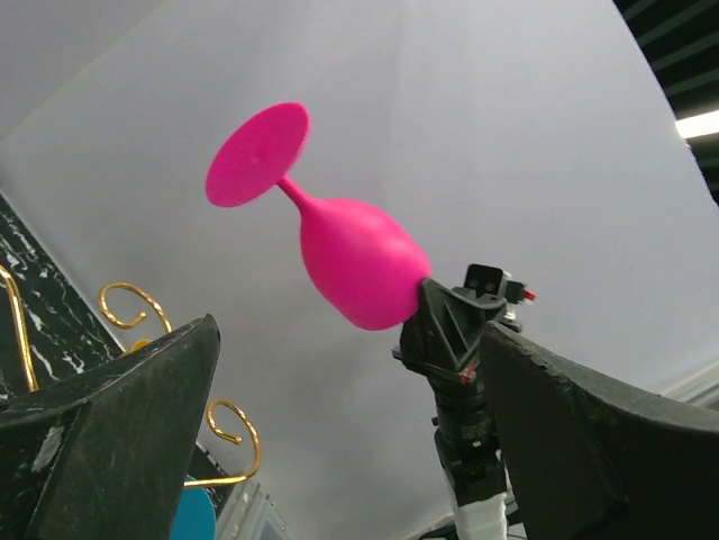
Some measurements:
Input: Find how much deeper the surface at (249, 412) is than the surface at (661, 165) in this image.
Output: about 149 mm
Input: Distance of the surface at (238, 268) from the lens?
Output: about 759 mm
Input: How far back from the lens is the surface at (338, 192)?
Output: about 717 mm
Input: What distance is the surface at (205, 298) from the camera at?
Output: about 775 mm
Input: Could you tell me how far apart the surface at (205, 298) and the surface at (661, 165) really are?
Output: about 768 mm
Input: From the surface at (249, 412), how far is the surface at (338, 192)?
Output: about 432 mm
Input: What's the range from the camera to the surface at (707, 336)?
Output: about 718 mm
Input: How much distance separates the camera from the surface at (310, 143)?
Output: about 709 mm
